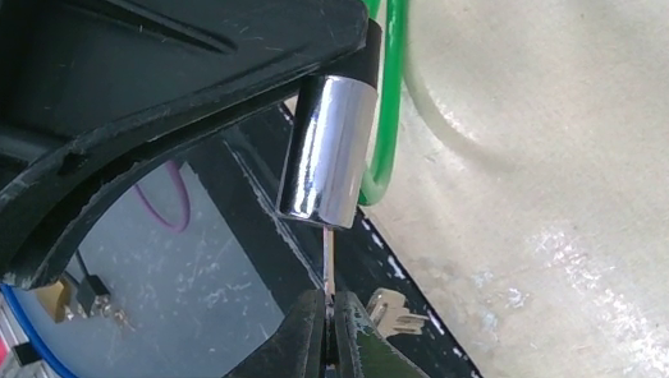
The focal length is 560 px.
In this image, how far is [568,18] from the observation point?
0.999ft

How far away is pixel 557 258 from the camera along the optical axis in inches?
12.69

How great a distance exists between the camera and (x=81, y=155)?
4.94 inches

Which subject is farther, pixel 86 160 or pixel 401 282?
pixel 401 282

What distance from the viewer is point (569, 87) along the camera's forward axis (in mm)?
308

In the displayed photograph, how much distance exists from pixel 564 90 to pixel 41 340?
2.201 feet

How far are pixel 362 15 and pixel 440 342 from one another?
0.277m

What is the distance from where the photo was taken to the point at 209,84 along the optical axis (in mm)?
138

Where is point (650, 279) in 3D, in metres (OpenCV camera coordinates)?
(0.170, 0.049, 0.295)

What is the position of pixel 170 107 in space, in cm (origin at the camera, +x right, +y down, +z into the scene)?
(-3.9, -1.9, 13.2)

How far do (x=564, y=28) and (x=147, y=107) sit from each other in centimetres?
25.2

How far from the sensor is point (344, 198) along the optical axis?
0.144m

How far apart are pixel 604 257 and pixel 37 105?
0.947 feet

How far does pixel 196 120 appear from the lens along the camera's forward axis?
5.55 inches

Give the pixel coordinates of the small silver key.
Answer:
[328, 259]

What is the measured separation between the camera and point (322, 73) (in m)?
0.146

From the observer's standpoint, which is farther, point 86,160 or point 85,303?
point 85,303

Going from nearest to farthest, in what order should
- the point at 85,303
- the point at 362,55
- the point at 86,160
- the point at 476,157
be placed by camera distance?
the point at 86,160 < the point at 362,55 < the point at 476,157 < the point at 85,303
